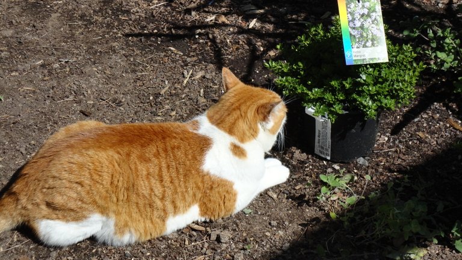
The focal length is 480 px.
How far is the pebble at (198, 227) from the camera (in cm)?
353.1
